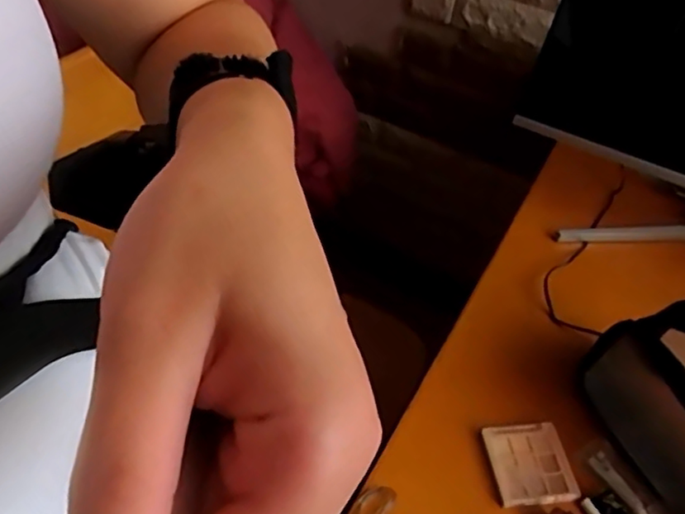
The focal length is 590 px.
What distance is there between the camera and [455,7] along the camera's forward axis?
1044 millimetres

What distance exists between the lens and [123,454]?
10.7 cm

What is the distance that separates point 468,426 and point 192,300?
499 millimetres

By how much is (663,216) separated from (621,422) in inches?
14.02

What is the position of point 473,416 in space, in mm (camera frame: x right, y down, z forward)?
(124, 155, 575)

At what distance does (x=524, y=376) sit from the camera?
0.608 meters

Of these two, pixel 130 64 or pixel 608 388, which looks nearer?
pixel 130 64

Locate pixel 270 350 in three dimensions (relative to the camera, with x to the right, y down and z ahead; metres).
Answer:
(-0.015, 0.019, 0.117)

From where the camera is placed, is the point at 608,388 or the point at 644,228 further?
the point at 644,228

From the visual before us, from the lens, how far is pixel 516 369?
613 mm

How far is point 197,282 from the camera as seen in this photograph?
0.122 meters

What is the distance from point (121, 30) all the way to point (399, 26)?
93.0 cm

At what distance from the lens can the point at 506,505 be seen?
1.714ft

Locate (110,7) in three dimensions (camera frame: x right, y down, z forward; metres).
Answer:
(-0.109, -0.117, 0.271)

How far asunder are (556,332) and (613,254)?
0.160 meters

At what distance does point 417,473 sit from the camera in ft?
1.758

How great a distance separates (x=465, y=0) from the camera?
1.025m

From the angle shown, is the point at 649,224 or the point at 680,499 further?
the point at 649,224

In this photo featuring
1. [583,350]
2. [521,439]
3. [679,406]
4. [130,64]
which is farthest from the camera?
[583,350]

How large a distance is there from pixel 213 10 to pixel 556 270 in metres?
0.533

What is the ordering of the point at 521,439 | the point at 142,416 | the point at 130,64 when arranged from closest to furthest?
the point at 142,416 < the point at 130,64 < the point at 521,439

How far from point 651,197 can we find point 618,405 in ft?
1.229

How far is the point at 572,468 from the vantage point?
55.3cm
